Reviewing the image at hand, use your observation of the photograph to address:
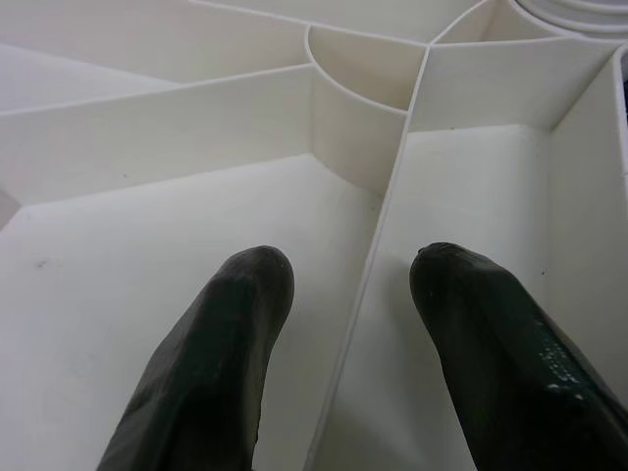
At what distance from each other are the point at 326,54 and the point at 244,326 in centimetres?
10.5

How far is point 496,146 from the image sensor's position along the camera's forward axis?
0.14 m

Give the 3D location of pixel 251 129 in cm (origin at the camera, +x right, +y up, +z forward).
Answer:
(-2.3, 3.6, 14.1)

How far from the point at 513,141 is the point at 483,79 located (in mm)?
26

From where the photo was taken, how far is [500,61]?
0.13m

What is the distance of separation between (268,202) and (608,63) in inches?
4.55

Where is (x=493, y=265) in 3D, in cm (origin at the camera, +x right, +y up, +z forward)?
(3.5, -0.7, 8.0)

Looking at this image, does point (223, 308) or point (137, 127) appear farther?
point (137, 127)

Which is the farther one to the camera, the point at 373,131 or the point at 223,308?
the point at 373,131

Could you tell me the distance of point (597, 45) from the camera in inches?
4.80

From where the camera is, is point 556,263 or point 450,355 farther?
point 556,263

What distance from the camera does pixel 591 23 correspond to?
0.12m

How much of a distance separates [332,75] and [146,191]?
0.08 meters

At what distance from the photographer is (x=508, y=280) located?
73 mm

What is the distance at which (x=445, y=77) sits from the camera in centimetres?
13.2

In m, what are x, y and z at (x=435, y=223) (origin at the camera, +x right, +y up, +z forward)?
(0.037, 0.003, 0.126)

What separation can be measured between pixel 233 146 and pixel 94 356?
0.08 meters

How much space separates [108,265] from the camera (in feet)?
0.45

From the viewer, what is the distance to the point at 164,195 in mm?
152

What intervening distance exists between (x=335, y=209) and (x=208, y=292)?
7.6cm

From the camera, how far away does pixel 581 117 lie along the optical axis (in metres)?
0.13
